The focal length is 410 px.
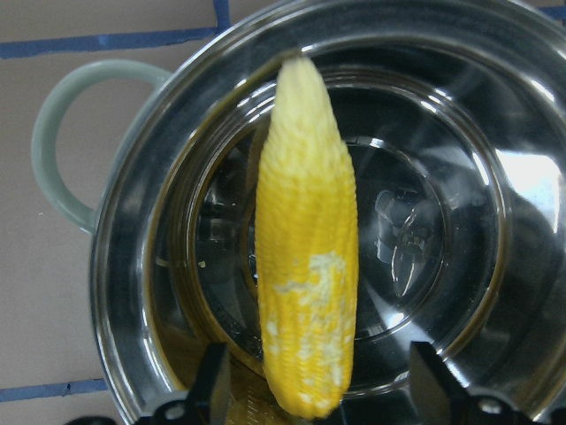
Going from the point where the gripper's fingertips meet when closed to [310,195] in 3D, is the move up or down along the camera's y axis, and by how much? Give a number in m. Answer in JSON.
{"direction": "up", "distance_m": 0.065}

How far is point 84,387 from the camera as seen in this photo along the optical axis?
0.990ft

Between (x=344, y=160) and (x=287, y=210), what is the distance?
3.2cm

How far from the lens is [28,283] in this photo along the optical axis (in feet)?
0.940

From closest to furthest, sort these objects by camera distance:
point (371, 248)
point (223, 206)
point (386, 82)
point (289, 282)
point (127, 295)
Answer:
1. point (127, 295)
2. point (289, 282)
3. point (386, 82)
4. point (223, 206)
5. point (371, 248)

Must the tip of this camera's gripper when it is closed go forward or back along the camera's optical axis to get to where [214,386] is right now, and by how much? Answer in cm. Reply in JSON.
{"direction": "back", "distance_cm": 3.0}

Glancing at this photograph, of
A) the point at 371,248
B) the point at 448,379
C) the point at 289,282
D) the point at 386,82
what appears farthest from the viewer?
the point at 371,248

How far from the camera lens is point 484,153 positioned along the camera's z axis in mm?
230

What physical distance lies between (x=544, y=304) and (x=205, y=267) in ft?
0.620

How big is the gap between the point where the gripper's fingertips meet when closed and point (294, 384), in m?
0.057

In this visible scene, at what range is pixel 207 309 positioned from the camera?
244 mm

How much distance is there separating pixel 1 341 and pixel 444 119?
33.2cm

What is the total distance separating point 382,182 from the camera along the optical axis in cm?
25.9

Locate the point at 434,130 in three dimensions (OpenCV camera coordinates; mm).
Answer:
(87, -48, 238)

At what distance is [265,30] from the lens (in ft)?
0.476

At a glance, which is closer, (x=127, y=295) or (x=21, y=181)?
(x=127, y=295)

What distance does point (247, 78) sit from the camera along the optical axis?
0.154 m

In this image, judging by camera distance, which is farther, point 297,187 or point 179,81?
point 297,187

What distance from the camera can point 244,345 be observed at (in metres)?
0.258

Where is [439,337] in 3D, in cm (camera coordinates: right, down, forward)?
(10.0, 8.0, 26.6)

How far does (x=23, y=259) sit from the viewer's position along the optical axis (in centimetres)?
28.4

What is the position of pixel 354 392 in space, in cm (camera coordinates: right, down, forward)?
(4.4, 11.5, 26.3)

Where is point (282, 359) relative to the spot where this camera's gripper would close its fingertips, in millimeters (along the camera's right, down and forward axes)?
(-14, 15, 45)

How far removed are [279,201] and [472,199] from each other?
0.454 feet

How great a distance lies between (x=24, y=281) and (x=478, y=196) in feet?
1.006

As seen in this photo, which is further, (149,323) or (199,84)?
(149,323)

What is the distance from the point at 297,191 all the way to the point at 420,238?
129 mm
